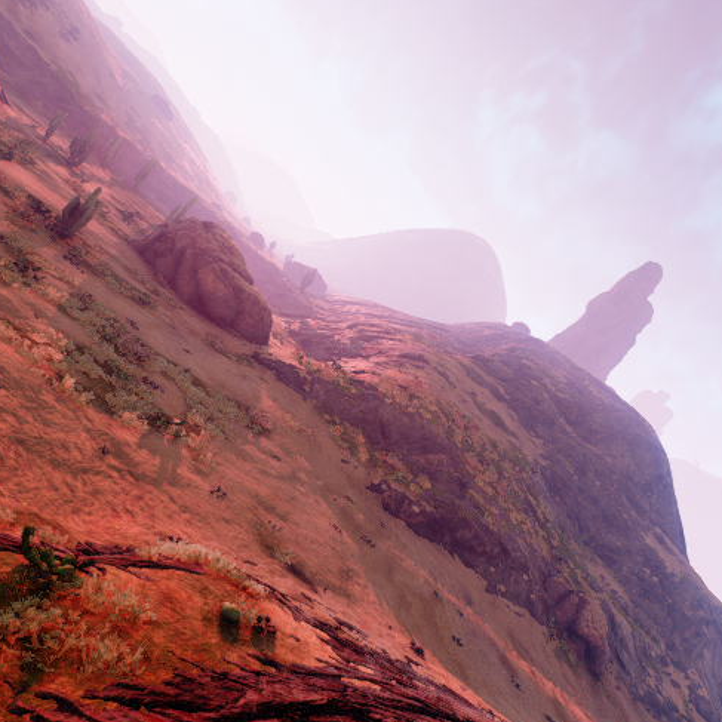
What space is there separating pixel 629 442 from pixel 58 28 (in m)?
93.6

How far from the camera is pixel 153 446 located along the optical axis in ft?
43.2

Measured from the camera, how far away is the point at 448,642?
57.5 feet

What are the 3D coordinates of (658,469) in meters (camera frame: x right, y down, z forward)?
(37.43, 13.76, 61.04)

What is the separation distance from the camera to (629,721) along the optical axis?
27.4 m

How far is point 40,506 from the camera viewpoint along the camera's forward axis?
845 centimetres

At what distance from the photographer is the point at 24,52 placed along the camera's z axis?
54.4 meters

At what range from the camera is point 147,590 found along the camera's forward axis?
5.41 meters

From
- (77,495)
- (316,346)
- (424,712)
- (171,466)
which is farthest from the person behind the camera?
(316,346)

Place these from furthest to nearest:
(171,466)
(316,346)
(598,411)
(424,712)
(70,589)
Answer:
(598,411) → (316,346) → (171,466) → (424,712) → (70,589)

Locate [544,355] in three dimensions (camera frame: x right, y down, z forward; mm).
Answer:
(28458, -774, 75199)

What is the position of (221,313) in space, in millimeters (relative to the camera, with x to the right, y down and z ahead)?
(-9061, -3023, 30459)

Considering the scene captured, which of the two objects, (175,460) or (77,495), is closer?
(77,495)

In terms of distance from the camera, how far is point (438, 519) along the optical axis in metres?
27.2

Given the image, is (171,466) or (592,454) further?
(592,454)

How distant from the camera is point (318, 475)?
2151 cm

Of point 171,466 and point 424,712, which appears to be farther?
point 171,466

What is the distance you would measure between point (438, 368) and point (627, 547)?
2576cm

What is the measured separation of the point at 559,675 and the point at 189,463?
23.2 meters

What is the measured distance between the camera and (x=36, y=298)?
15.2 meters

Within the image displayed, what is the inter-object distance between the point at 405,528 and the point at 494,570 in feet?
21.7

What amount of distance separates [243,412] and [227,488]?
22.2 ft

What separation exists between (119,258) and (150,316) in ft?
22.5
